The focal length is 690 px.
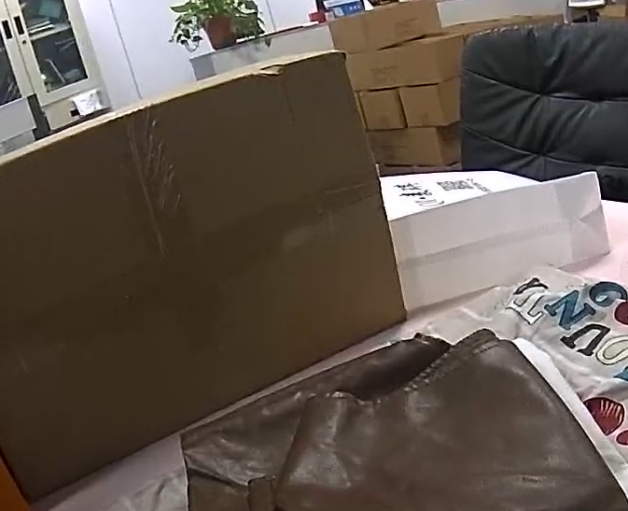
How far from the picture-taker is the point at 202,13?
288.4 cm

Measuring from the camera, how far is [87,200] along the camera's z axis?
0.54 m

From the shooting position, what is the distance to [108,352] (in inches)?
22.17

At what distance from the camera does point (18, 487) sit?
1.743ft

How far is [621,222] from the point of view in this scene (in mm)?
817

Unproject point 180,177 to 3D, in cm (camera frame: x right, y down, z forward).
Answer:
(-11.0, -6.6, 57.1)

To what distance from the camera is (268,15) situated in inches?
180.23

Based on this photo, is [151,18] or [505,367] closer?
[505,367]

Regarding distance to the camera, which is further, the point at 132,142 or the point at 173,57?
the point at 173,57

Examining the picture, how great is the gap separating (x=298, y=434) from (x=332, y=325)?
228 millimetres

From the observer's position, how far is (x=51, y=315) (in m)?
0.53

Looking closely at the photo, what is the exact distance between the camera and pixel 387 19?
3132 mm

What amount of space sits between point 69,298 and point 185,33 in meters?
2.63

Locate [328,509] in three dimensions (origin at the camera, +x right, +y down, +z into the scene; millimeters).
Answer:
(8, 129, 341)

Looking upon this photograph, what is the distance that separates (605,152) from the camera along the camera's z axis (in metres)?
1.67

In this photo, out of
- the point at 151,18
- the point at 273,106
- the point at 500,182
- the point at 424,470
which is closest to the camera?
the point at 424,470

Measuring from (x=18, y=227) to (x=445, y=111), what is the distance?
7.896ft

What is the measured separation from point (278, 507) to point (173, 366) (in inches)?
9.80

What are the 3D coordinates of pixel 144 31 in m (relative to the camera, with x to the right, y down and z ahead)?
(-1.019, -1.402, 4.045)

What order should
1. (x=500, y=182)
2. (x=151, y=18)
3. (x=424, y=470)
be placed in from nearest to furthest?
(x=424, y=470) → (x=500, y=182) → (x=151, y=18)

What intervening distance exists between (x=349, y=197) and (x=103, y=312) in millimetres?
243

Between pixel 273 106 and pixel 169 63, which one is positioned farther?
pixel 169 63

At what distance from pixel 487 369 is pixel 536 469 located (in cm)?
10.2
